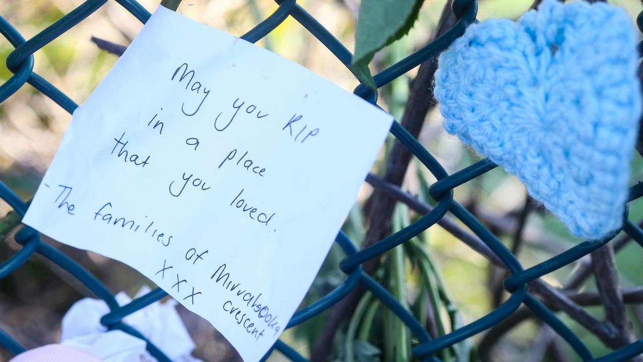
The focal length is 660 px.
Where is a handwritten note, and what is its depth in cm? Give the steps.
Position in the image: (211, 174)
Endpoints: (67, 133), (347, 210)
Apparent size = sqrt((347 - 67)^2 + (210 - 133)^2) = 290 px
Actual size: about 10.6 cm
Distance = focal length * actual size / apparent size = 660 * 10.6 / 290 = 24.1 cm
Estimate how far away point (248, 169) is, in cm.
23.7
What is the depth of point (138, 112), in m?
0.242
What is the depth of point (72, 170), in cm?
25.0
